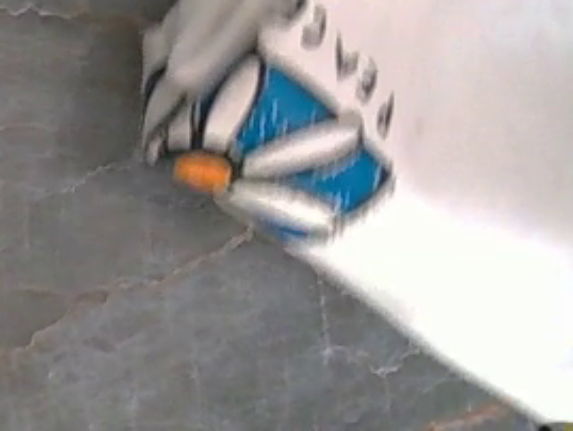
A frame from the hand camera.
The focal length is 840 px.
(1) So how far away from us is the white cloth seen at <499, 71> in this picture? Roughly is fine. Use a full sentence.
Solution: The estimated depth of the white cloth seen at <499, 71> from the camera is 276 millimetres.
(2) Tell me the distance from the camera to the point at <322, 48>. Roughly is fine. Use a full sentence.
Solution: The camera sees the point at <322, 48> at a depth of 217 millimetres.
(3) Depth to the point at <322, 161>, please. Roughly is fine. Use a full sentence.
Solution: Measured from the camera, the point at <322, 161> is 215 millimetres away.
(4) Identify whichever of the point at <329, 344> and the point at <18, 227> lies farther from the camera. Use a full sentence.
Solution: Of the point at <329, 344> and the point at <18, 227>, the one with the larger depth is the point at <329, 344>.
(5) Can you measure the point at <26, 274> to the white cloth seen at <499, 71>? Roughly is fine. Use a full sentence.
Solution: The estimated distance from the white cloth seen at <499, 71> to the point at <26, 274> is 160 millimetres.
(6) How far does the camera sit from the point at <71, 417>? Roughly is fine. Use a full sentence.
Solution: Measured from the camera, the point at <71, 417> is 234 millimetres away.
